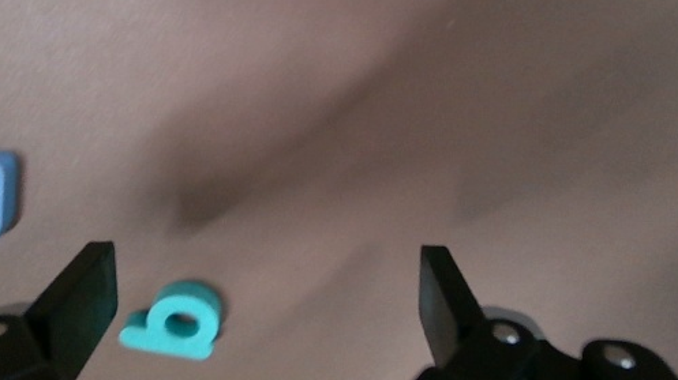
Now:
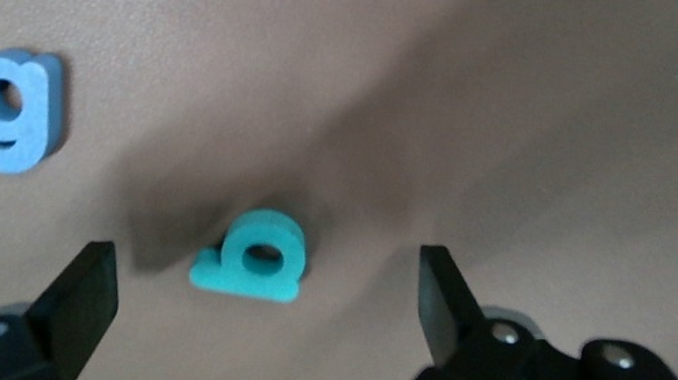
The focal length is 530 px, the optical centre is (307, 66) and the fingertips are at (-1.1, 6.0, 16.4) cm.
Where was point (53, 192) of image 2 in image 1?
[5, 263]
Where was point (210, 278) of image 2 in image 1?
[136, 339]
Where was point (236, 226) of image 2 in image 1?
[161, 297]
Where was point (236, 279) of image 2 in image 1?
[159, 340]
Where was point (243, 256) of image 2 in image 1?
[165, 322]
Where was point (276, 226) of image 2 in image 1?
[195, 298]
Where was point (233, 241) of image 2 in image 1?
[158, 310]
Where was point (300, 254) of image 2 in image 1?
[214, 320]
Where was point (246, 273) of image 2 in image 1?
[167, 335]
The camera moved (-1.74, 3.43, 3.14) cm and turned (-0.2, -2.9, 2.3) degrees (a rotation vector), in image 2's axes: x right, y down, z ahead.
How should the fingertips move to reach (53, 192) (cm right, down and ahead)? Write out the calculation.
Same point in image 1: (5, 263)
Lens distortion: small
With the camera's turn undone = (5, 263) rotated by (0.2, 2.9, -2.3) degrees = (48, 267)
Disparity in y = 267 - 192 = 75 px
Pixels from centre = 267 - 66 = 201 px
Depth = (focal length · move down - pixels from centre · move ahead) / disparity = (530 · 3.43 - 201 · 3.14) / 75 = (1817.9 - 631.14) / 75 = 1186.76 / 75 = 15.8 cm
Right of the camera = (x - centre x) · depth / focal length = (53 - 307) · 15.8 / 530 = -7.6 cm
Down from the camera = (y - centre y) · depth / focal length = (192 - 66) · 15.8 / 530 = 3.8 cm
From the fingertips = (right, down, depth) - fingertips = (-7.6, 3.8, 15.8) - (-1.1, 6.0, 16.4) = (-6.5, -2.2, -0.6) cm
Is that point where the fingertips would close? no
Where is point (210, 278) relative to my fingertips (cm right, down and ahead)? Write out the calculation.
Same point in image 1: (136, 339)
Lens distortion: small
With the camera's turn undone = (136, 339) rotated by (0.2, 2.9, -2.3) degrees = (176, 339)
Disparity in y = 339 - 278 = 61 px
Pixels from centre = 339 - 66 = 273 px
Depth = (focal length · move down - pixels from centre · move ahead) / disparity = (530 · 3.43 - 273 · 3.14) / 61 = (1817.9 - 857.22) / 61 = 960.68 / 61 = 15.7 cm
Right of the camera = (x - centre x) · depth / focal length = (210 - 307) · 15.7 / 530 = -2.9 cm
Down from the camera = (y - centre y) · depth / focal length = (278 - 66) · 15.7 / 530 = 6.3 cm
From the fingertips = (right, down, depth) - fingertips = (-2.9, 6.3, 15.7) - (-1.1, 6.0, 16.4) = (-1.8, 0.3, -0.7) cm
Is that point where the fingertips would close? yes
